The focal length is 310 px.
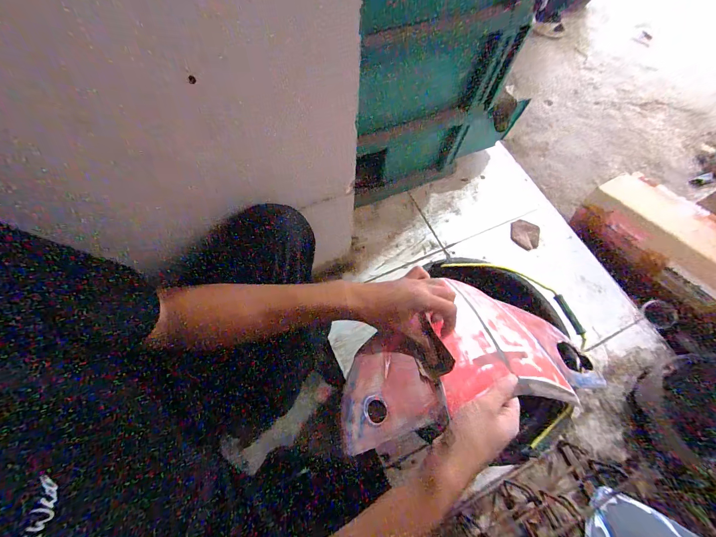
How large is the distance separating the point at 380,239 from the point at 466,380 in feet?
1.802

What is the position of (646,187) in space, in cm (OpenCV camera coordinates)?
(84.4, -23.8, 89.3)

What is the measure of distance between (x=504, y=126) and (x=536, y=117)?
511mm

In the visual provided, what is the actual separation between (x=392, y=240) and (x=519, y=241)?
37.5 cm

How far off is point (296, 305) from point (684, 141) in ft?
6.271

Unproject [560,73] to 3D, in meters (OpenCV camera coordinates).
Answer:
(0.941, -0.906, 1.421)

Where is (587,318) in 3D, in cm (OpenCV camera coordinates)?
(60.4, 13.2, 80.3)

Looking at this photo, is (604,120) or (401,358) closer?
(401,358)

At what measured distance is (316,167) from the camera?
47.3cm

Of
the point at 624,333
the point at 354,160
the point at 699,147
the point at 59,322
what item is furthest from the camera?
the point at 699,147

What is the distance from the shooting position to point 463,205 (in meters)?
0.946

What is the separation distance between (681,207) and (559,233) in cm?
30.3

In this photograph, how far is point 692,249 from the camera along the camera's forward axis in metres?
0.779

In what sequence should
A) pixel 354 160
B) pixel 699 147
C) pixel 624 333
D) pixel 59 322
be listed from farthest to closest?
pixel 699 147, pixel 624 333, pixel 354 160, pixel 59 322

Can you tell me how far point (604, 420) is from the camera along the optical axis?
722mm

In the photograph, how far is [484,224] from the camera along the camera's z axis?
3.031 ft

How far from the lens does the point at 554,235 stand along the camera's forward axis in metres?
0.910

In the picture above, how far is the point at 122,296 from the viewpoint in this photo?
326 mm

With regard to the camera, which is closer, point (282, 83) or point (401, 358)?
point (282, 83)

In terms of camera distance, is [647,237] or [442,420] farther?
[647,237]

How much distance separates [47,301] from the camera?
11.27 inches

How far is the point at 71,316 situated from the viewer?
0.979 ft

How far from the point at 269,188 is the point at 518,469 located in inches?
29.76
